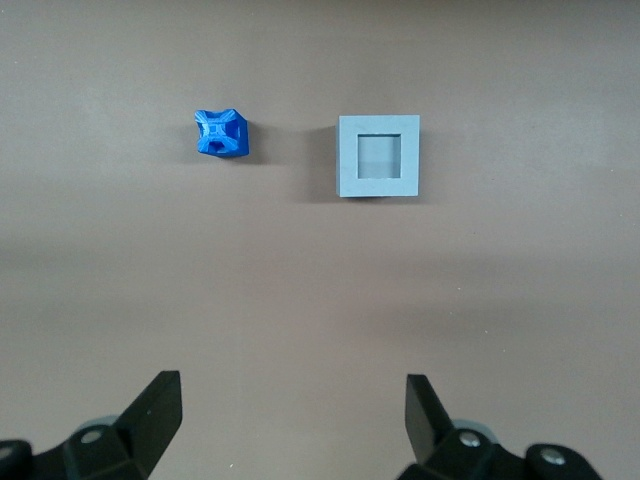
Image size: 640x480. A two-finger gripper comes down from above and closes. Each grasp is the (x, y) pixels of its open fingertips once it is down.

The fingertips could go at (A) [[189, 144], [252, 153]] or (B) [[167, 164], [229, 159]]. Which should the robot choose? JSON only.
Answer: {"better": "A", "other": "slips"}

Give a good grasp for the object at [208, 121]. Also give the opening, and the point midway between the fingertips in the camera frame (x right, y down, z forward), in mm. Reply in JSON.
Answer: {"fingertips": [[218, 104], [220, 162]], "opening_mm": 65, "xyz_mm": [-121, -123, 444]}

